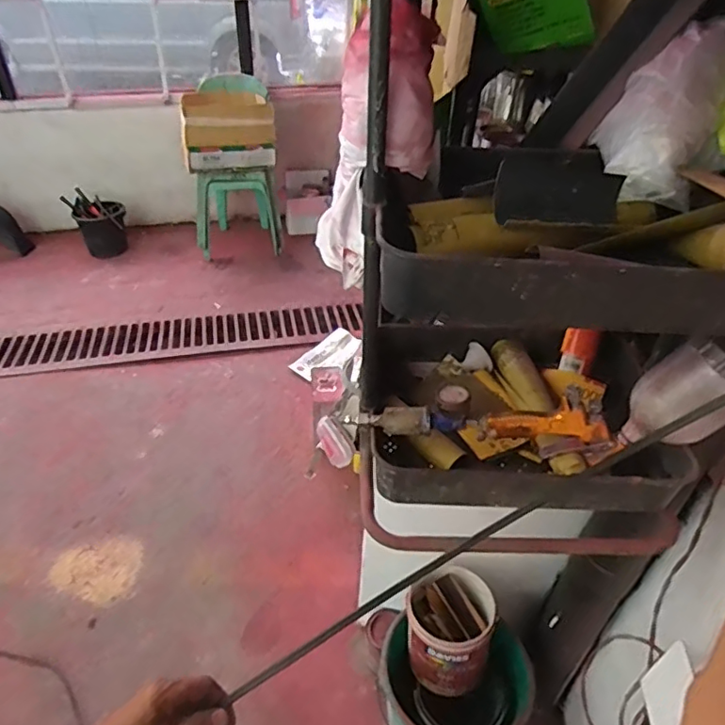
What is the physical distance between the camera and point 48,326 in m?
2.285

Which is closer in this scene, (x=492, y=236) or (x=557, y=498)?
(x=492, y=236)

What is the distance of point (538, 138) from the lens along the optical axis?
740 millimetres

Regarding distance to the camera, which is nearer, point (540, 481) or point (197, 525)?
point (540, 481)

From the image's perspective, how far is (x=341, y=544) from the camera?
1.675 metres

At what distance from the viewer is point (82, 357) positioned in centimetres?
217.5

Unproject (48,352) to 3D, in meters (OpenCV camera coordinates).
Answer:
(-1.233, -0.040, 2.174)

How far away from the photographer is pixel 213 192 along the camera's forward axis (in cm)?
269.4

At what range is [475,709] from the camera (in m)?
1.191

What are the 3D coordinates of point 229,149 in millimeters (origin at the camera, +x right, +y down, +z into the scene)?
(-603, -967, 2505)

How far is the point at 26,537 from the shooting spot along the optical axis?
1.664 m

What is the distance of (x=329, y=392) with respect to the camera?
180.1 centimetres

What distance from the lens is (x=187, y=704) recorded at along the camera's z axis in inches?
20.50

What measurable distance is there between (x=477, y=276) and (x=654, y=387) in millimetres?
286

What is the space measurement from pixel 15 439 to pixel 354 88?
176.4cm

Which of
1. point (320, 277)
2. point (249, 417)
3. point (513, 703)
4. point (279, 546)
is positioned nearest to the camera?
point (513, 703)

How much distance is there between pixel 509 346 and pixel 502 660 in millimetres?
719

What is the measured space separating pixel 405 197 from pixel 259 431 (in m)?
1.434

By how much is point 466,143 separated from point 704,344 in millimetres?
460

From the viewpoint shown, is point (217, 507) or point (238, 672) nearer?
point (238, 672)

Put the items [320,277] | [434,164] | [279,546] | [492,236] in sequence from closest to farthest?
[492,236] < [434,164] < [279,546] < [320,277]

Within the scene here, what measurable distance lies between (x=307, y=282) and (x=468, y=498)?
77.81 inches

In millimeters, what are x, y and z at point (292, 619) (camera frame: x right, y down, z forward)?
(-188, 683, 1526)
